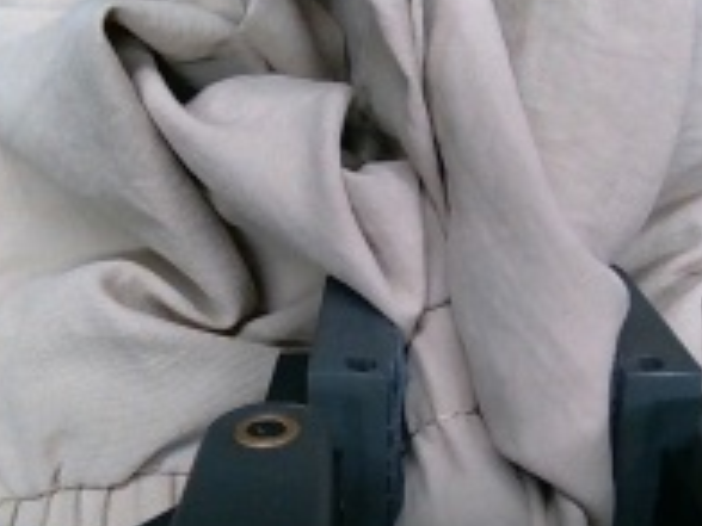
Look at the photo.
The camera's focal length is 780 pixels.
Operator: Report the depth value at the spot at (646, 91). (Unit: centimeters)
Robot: 9.0 cm
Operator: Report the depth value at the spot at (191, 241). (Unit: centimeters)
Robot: 10.7 cm
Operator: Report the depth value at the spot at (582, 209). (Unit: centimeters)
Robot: 9.2 cm
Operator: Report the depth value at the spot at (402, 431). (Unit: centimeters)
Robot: 9.2 cm
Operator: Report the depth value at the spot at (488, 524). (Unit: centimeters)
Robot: 8.6 cm
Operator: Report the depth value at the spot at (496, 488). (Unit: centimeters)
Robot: 8.8 cm
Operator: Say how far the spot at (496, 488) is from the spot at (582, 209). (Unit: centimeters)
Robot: 3.5 cm
